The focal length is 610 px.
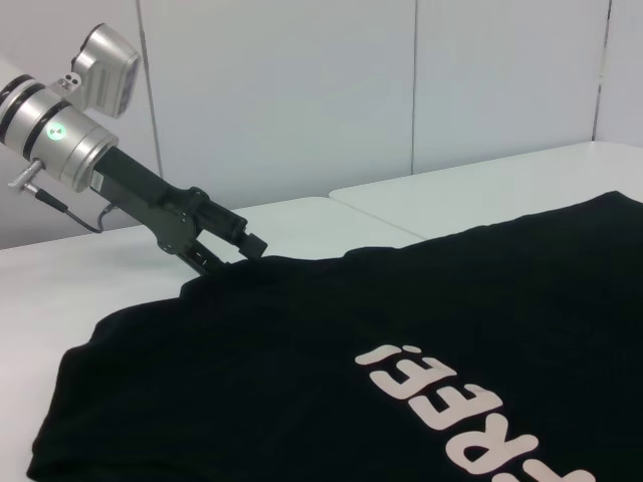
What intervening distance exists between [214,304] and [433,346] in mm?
187

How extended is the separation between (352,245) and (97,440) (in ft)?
1.199

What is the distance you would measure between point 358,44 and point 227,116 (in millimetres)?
219

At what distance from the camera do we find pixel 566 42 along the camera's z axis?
1.043m

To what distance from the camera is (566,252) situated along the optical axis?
62.3cm

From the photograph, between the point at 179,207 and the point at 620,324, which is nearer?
the point at 620,324

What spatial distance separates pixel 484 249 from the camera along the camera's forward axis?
0.636 m

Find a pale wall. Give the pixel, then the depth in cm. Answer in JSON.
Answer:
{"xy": [301, 90], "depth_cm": 86.5}

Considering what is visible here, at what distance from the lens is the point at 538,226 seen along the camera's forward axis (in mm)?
702

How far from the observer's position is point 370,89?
2.992ft

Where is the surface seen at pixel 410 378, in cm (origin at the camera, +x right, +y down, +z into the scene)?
(5.5, 9.1, 40.8)

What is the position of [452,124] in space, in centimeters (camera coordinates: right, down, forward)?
(20.5, -19.4, 100.0)

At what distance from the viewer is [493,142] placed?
1.049 metres

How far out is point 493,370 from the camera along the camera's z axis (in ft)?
1.366

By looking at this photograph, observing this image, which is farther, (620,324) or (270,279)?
(270,279)

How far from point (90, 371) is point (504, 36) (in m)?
0.832

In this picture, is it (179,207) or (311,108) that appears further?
(311,108)

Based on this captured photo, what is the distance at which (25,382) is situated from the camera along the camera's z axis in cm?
42.2
